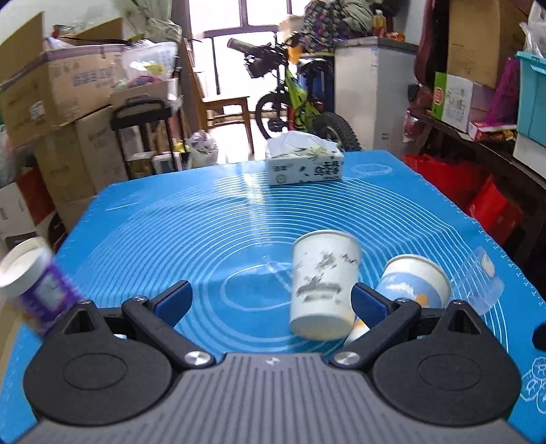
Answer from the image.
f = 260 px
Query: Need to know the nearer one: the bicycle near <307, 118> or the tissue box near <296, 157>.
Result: tissue box
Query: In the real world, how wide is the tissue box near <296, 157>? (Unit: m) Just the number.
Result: 0.085
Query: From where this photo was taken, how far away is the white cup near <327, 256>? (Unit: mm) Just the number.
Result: 204
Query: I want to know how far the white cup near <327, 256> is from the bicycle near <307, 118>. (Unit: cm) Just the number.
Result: 85.7
